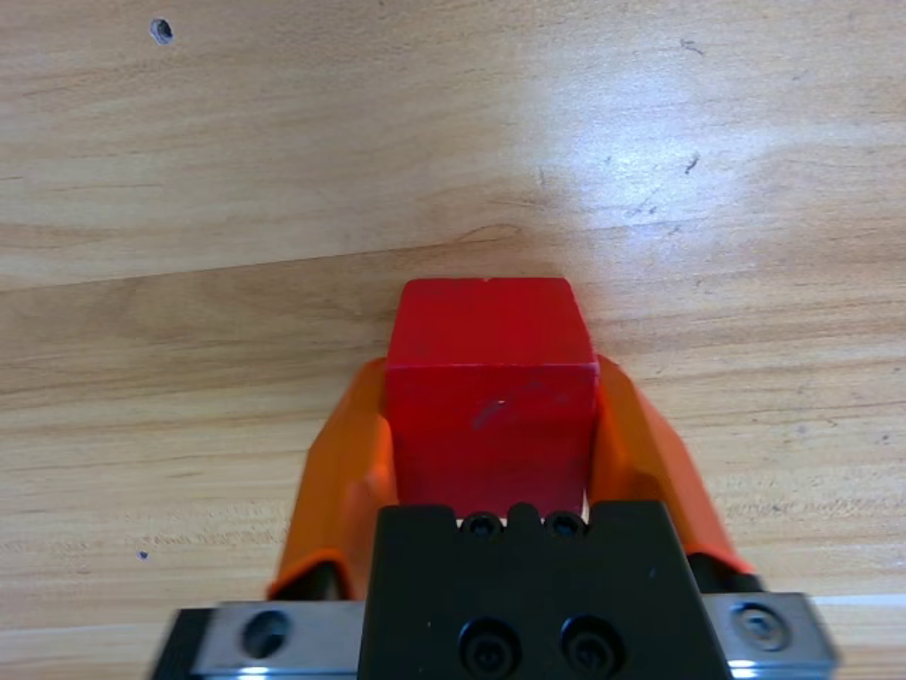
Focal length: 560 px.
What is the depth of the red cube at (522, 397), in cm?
10.7
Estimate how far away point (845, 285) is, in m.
0.135
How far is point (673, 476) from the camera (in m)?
0.095
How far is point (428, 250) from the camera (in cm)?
13.5
